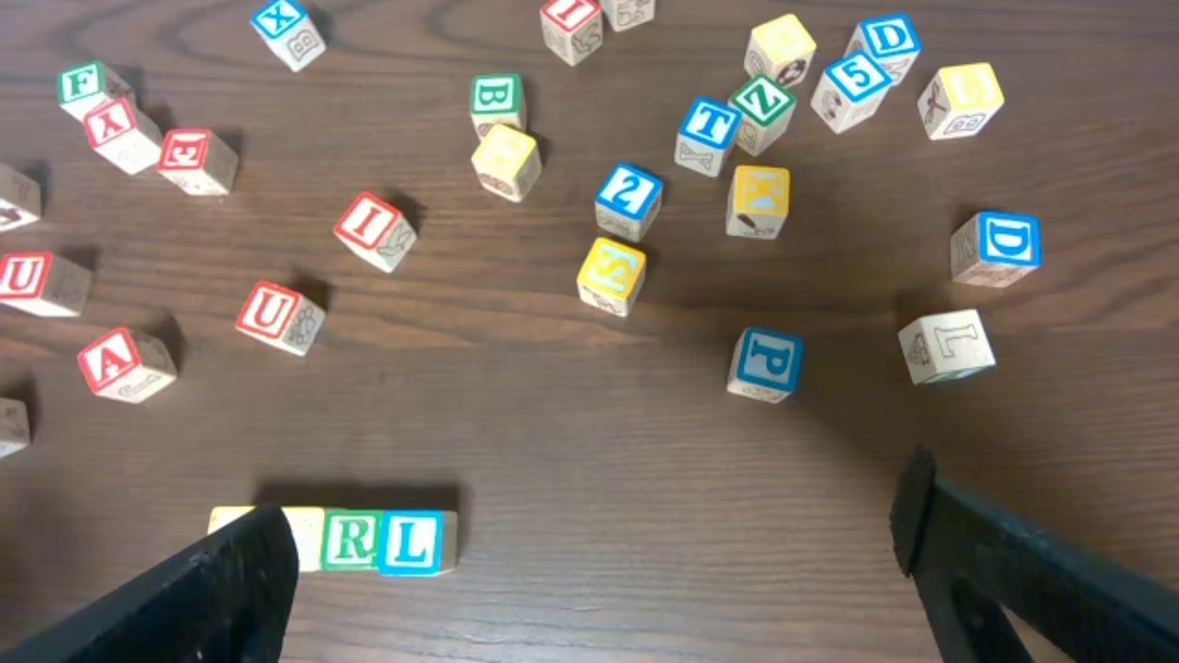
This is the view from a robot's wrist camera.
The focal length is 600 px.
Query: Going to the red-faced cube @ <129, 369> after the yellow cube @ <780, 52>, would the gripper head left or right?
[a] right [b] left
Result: [b] left
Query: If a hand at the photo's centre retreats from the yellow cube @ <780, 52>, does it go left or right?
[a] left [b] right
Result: [a] left
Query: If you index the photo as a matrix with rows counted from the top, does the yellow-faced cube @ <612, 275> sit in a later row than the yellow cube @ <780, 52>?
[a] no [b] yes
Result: [b] yes
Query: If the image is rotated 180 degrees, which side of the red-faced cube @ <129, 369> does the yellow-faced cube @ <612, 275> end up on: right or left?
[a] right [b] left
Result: [b] left
